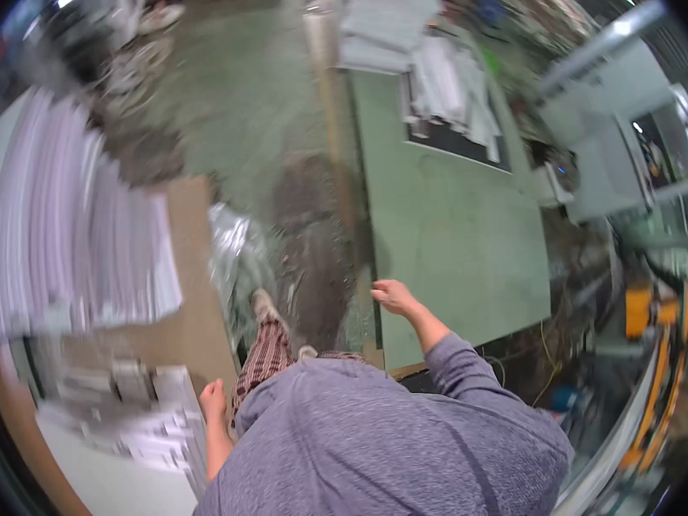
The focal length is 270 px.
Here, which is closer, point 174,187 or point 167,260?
point 167,260

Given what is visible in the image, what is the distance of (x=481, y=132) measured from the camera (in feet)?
3.959

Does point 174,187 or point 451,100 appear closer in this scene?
point 174,187

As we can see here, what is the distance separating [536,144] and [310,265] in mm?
1746

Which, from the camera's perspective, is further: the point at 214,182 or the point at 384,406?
the point at 214,182

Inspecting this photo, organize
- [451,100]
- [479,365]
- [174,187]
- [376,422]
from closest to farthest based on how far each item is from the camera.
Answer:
[376,422]
[479,365]
[174,187]
[451,100]

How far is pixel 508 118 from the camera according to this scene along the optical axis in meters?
1.337

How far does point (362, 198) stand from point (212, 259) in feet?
2.313

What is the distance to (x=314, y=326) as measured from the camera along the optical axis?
3.809 ft

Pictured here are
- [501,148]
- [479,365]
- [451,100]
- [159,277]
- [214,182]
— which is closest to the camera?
[479,365]

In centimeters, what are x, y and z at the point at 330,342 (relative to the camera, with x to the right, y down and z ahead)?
(-5.8, 38.0, 116.2)

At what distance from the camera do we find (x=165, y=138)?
975mm

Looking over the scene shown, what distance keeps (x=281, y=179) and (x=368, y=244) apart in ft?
1.630

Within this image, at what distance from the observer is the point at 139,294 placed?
667mm

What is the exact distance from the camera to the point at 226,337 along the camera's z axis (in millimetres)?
896

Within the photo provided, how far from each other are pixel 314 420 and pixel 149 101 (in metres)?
1.548

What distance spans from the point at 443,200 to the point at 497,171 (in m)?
0.472

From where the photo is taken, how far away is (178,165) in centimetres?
99.8

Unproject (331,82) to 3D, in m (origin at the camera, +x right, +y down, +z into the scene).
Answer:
(-0.063, -0.922, 1.174)

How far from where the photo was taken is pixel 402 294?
527 mm

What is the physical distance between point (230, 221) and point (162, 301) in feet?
1.336

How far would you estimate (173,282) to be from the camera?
825mm

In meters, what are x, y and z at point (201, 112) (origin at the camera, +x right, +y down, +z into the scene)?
(-0.719, -0.736, 1.054)
